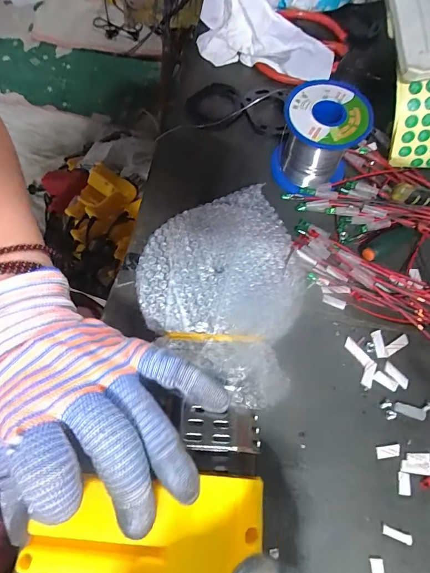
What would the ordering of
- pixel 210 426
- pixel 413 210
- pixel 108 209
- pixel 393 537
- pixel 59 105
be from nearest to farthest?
pixel 210 426
pixel 393 537
pixel 413 210
pixel 108 209
pixel 59 105

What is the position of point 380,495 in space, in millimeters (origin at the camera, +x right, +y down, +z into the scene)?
(108, 136, 227)

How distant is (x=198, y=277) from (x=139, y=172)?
818mm

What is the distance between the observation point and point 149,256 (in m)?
0.27

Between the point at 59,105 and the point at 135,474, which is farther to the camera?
the point at 59,105

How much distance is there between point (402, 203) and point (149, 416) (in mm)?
257

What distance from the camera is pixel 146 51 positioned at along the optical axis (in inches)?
60.82

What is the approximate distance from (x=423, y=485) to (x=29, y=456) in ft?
0.78

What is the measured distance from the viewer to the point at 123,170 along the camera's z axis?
1003 millimetres

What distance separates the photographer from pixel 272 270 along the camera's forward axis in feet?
0.84

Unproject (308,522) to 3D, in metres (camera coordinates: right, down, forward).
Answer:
(0.059, 0.149, 0.221)

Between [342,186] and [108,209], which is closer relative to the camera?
[342,186]

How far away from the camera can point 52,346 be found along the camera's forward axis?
18.4 cm

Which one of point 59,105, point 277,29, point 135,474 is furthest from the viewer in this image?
point 59,105

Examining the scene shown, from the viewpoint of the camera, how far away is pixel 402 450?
0.24 m

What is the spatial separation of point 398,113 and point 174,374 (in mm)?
277

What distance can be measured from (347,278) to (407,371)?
0.08 metres

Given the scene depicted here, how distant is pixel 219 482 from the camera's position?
18.1 cm

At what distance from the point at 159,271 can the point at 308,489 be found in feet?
0.59

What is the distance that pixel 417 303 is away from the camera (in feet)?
0.89

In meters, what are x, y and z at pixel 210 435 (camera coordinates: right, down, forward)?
(-0.002, 0.081, 0.190)

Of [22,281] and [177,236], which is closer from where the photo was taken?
[22,281]

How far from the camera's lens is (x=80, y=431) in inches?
6.27
